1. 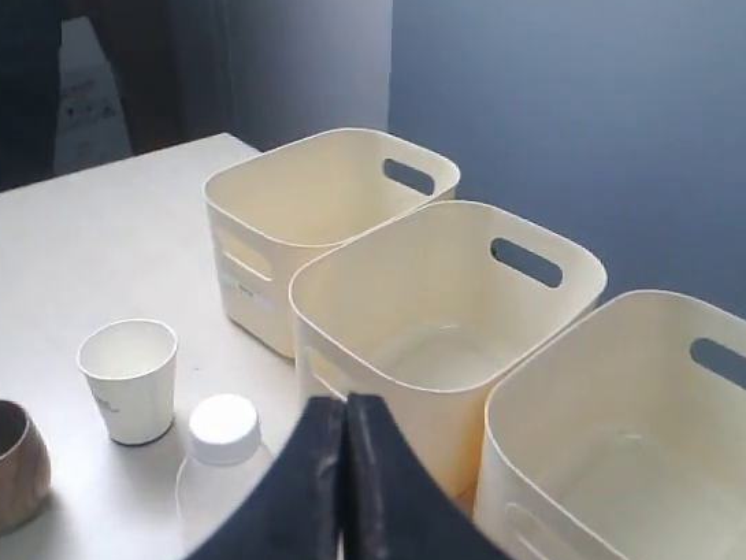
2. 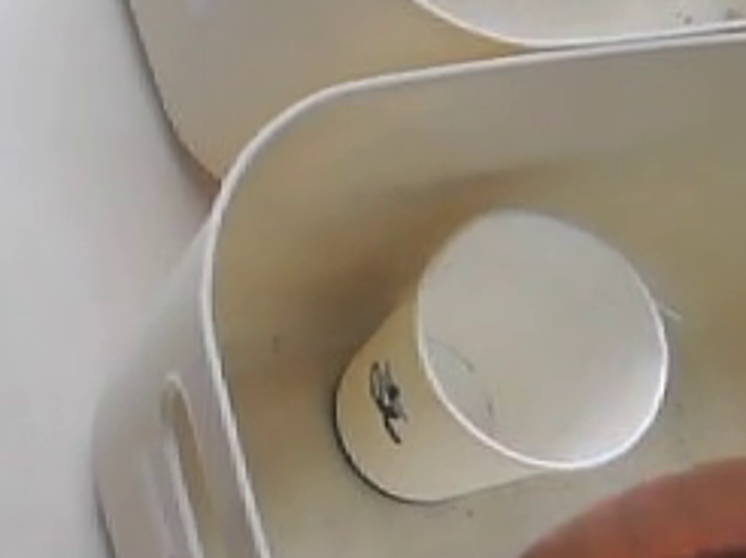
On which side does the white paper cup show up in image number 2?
Right

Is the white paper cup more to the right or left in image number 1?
Left

